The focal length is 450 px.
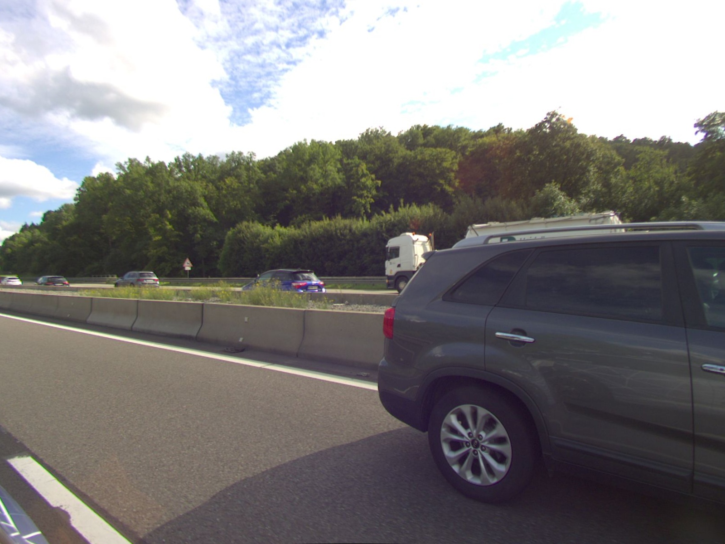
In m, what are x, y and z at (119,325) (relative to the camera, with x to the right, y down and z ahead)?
(-7.13, 1.53, 13.15)

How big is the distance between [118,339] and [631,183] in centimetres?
4466

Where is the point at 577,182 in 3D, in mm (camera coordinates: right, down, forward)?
(20754, -8394, 44142)

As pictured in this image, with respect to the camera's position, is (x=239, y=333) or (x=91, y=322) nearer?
(x=239, y=333)

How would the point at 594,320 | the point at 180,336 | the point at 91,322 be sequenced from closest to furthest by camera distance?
1. the point at 594,320
2. the point at 180,336
3. the point at 91,322

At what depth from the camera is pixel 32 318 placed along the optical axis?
60.4ft

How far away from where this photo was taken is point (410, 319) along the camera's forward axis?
3225 millimetres

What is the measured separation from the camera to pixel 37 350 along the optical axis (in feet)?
31.8

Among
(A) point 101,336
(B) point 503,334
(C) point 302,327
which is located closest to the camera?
(B) point 503,334

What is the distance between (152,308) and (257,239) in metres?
48.4

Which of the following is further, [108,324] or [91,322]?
[91,322]

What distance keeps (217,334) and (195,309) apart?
1.14m

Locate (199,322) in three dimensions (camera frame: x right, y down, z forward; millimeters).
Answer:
(-3838, 1153, 10579)

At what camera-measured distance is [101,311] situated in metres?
14.4

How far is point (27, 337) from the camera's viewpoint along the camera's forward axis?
1187 cm

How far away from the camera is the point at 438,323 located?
3.14 meters

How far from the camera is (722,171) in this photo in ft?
146

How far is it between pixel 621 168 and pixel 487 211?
1394 centimetres

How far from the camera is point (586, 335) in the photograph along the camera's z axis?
8.49ft

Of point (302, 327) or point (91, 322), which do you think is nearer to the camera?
point (302, 327)

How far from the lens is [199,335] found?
1031 centimetres

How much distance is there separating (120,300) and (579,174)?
3952cm

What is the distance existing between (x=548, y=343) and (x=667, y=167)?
46038 millimetres
